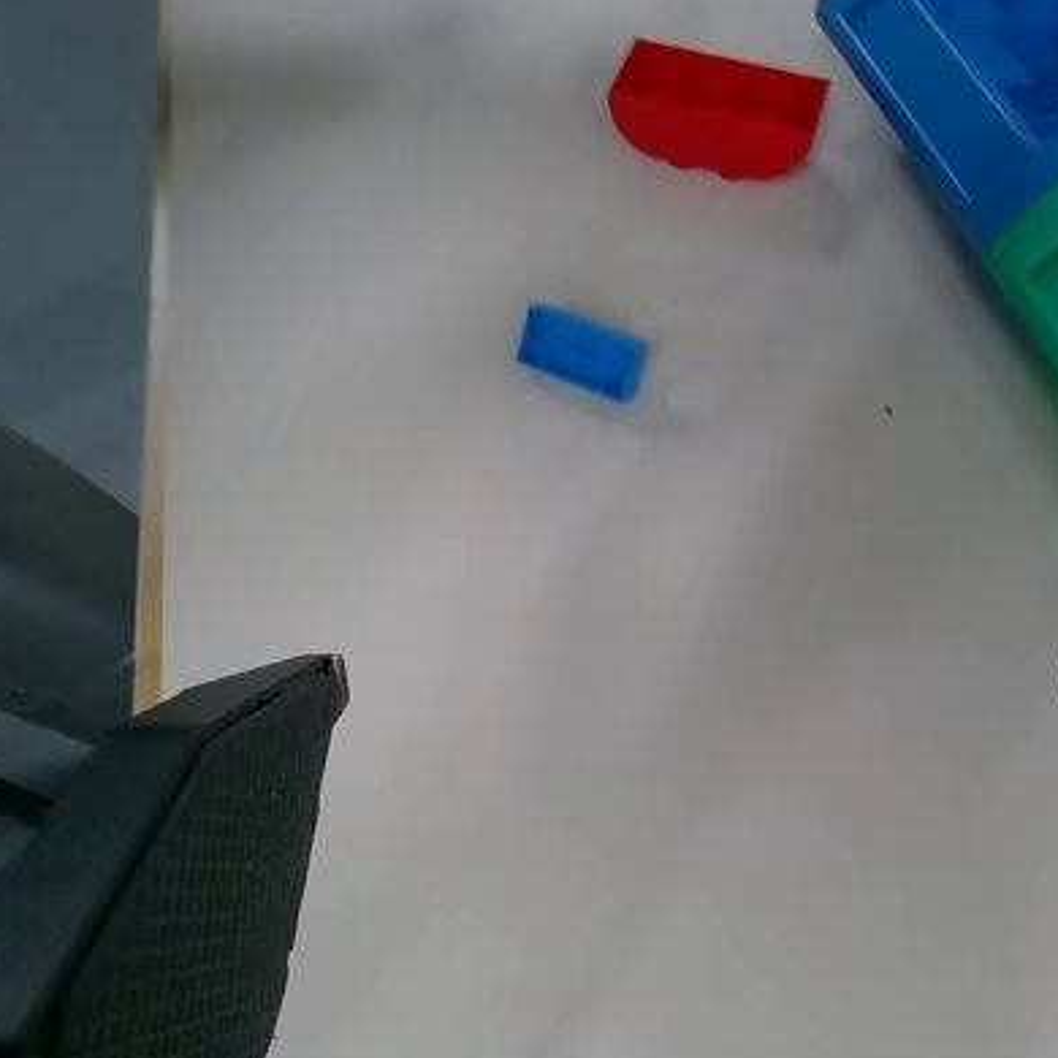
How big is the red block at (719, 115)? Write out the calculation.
Physical span ≈ 6.1 cm
Edges: (610, 91), (814, 137)
Span in the image = √((814 - 610)² + (137 - 91)²) = 209 px
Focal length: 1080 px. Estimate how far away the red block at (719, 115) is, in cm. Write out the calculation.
Distance from the camera = focal length × physical span / span in the image = 1080 × 6.1 / 209 = 31.5 cm
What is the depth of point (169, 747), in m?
0.07
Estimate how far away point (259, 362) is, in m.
0.28
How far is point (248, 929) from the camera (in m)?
0.08
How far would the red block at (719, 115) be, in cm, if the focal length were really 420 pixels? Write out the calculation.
Distance from the camera = focal length × physical span / span in the image = 420 × 6.1 / 209 = 12.3 cm
